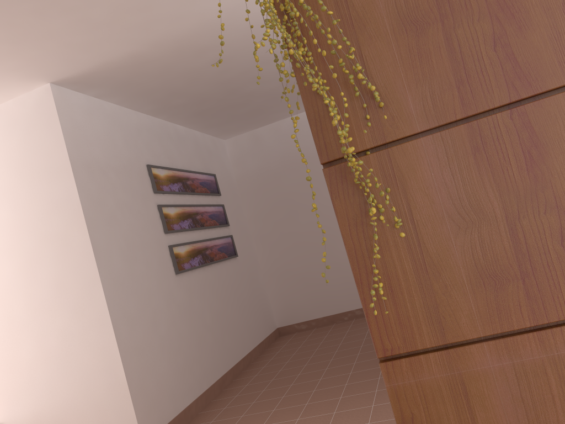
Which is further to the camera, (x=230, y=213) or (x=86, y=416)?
(x=230, y=213)

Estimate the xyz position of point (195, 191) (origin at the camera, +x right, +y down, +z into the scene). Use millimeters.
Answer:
(-862, -198, 4822)

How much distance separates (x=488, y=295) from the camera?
0.90m

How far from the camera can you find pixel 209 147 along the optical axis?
553 cm

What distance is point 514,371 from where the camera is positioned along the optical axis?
0.89 meters

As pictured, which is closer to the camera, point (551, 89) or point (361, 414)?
point (551, 89)

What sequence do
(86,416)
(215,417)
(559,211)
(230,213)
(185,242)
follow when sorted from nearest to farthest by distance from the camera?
(559,211)
(86,416)
(215,417)
(185,242)
(230,213)

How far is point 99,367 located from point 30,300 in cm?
67

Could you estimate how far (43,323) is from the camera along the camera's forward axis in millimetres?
3250

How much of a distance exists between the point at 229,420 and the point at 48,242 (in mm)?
1713

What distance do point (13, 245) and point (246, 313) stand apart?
2.51 metres

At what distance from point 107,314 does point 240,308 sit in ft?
6.92

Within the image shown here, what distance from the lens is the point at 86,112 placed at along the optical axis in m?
3.51

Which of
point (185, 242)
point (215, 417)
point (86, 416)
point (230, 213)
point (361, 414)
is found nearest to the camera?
point (361, 414)

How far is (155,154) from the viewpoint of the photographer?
429 cm

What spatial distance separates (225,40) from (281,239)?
9.92ft

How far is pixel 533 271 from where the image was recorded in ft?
2.90

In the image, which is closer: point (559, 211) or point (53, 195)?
point (559, 211)

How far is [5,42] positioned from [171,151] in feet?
6.80

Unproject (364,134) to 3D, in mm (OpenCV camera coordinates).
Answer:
(162, -152, 960)

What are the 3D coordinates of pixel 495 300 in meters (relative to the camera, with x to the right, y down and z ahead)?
(0.39, 0.16, 0.90)

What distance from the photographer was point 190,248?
4.39 meters

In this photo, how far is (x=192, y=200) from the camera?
473 centimetres
